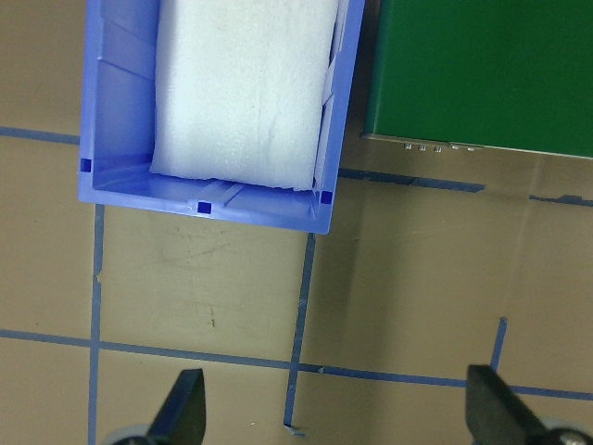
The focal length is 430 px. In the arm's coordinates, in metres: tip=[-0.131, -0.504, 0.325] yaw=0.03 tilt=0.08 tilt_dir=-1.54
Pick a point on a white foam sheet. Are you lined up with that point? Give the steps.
White foam sheet: at (242, 64)
Spot straight below the gripper: (310, 220)
Offset right in the image ~ -0.066 m
Offset up in the image ~ 0.162 m
Image right, in the arm's axes = (cos(yaw), sin(yaw)) = (cos(0.03), sin(0.03)) = (1.000, 0.030)
Image up, in the arm's axes = (-sin(yaw), cos(yaw)) = (-0.030, 1.000)
Move = offset right * image right + offset up * image up = -0.066 * (1.000, 0.030) + 0.162 * (-0.030, 1.000) = (-0.071, 0.160) m
Goal = tip + move = (-0.131, -0.504) + (-0.071, 0.160) = (-0.202, -0.344) m
Length of the move = sqrt((-0.071)**2 + 0.160**2) = 0.175 m
Lined up (within 0.02 m)? 0.175 >= 0.02, so no
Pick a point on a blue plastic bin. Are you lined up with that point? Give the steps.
Blue plastic bin: at (118, 92)
Spot straight below the gripper: (310, 220)
Offset right in the image ~ -0.160 m
Offset up in the image ~ 0.129 m
Image right, in the arm's axes = (cos(yaw), sin(yaw)) = (cos(0.03), sin(0.03)) = (1.000, 0.030)
Image up, in the arm's axes = (-sin(yaw), cos(yaw)) = (-0.030, 1.000)
Move = offset right * image right + offset up * image up = -0.160 * (1.000, 0.030) + 0.129 * (-0.030, 1.000) = (-0.164, 0.124) m
Goal = tip + move = (-0.131, -0.504) + (-0.164, 0.124) = (-0.295, -0.380) m
Length of the move = sqrt((-0.164)**2 + 0.124**2) = 0.206 m
Lined up (within 0.02 m)? 0.206 >= 0.02, so no
